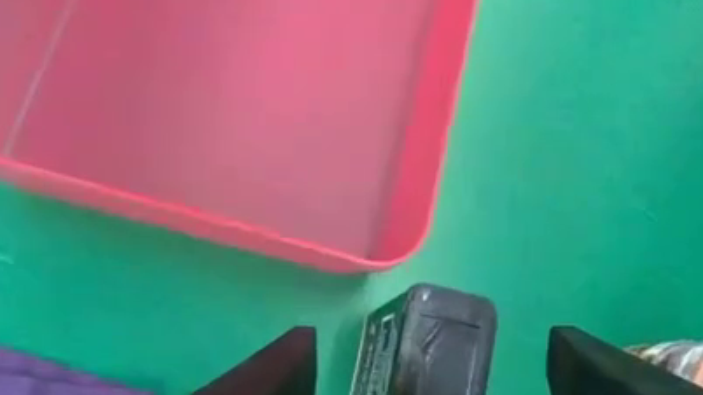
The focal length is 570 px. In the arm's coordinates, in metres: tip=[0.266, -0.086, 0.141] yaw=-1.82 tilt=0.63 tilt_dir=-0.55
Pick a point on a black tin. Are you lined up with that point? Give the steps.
Black tin: pixel (420, 380)
Going straight down, the gripper lands at: (334, 374)
Gap right in the image ≈ 0.017 m
Gap up in the image ≈ -0.004 m
Image right, in the arm's axes = (cos(yaw), sin(yaw)) = (cos(-1.82), sin(-1.82)) = (-0.247, -0.969)
Image up, in the arm's axes = (-sin(yaw), cos(yaw)) = (0.969, -0.247)
Move = gap right · image right + gap up · image up = 0.017 · (-0.247, -0.969) + (-0.004) · (0.969, -0.247) = (-0.008, -0.015) m
Goal = tip + move = (0.266, -0.086) + (-0.008, -0.015) = (0.258, -0.101) m
Distance to move = √((-0.008)² + (-0.015)²) = 0.017 m
Lined up (within 0.02 m)? 0.017 < 0.02, so yes
